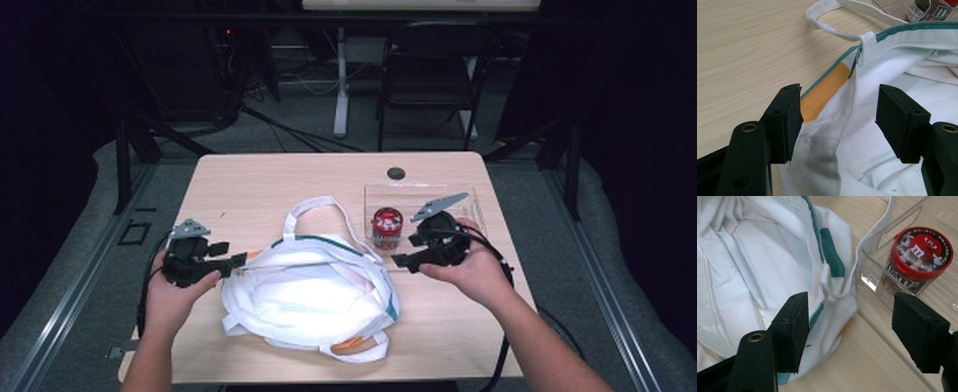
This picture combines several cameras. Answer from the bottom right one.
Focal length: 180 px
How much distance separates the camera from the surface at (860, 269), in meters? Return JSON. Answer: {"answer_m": 0.274}
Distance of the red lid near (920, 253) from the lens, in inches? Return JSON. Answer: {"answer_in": 7.3}
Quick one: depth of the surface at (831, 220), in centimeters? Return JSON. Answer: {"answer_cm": 27.1}
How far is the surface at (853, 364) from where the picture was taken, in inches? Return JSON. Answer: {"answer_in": 9.0}
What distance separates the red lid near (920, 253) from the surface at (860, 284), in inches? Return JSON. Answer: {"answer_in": 4.0}
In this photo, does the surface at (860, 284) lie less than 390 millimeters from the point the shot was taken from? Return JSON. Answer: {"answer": true}
